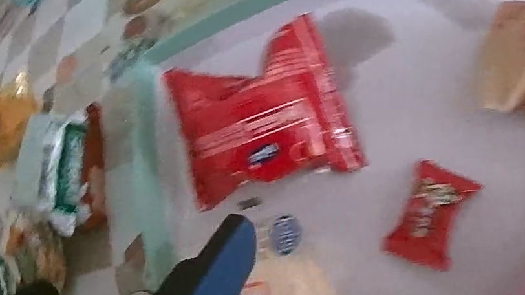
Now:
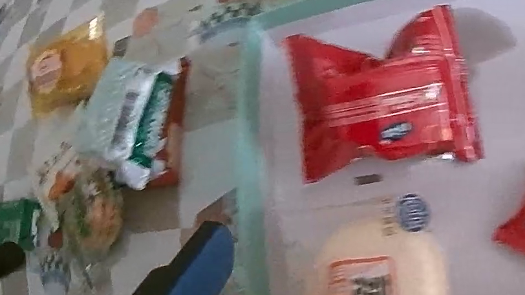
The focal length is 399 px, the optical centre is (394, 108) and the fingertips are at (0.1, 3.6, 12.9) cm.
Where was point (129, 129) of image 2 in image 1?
[50, 181]
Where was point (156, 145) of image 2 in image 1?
[79, 191]
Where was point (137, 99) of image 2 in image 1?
[52, 152]
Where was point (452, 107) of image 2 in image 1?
[321, 120]
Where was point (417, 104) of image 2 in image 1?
[280, 124]
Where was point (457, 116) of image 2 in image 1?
[327, 128]
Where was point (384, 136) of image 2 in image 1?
[252, 161]
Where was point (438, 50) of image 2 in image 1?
[300, 63]
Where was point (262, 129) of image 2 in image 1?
[161, 164]
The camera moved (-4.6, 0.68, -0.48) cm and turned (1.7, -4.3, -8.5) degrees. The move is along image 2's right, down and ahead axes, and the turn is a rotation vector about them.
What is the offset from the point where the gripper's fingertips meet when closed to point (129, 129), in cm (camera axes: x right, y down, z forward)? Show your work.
In image 1: (50, 181)
Lens distortion: too large to triangulate
Depth by eye ≈ 17.7 cm
Right of the camera ≈ -14.0 cm
Down from the camera ≈ 1.1 cm
From the fingertips = (right, down, depth) − fingertips = (-14.0, 1.1, 17.7) − (0.1, 3.6, 12.9) = (-14.1, -2.5, 4.8) cm
Would the fingertips close on that exact spot? no
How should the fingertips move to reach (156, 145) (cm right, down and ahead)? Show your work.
In image 1: (79, 191)
Lens distortion: too large to triangulate
Depth by eye ≈ 19.6 cm
Right of the camera ≈ -13.5 cm
Down from the camera ≈ 2.1 cm
From the fingertips = (right, down, depth) − fingertips = (-13.5, 2.1, 19.6) − (0.1, 3.6, 12.9) = (-13.6, -1.5, 6.7) cm
Would the fingertips close on that exact spot? no
